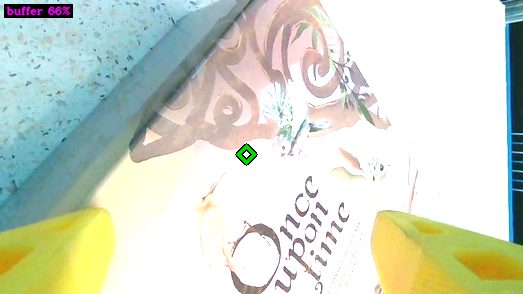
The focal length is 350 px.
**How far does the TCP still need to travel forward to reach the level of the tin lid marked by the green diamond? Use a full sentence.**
The axial distance from the jaws to the tin lid marked by the green diamond is 4.1 cm.

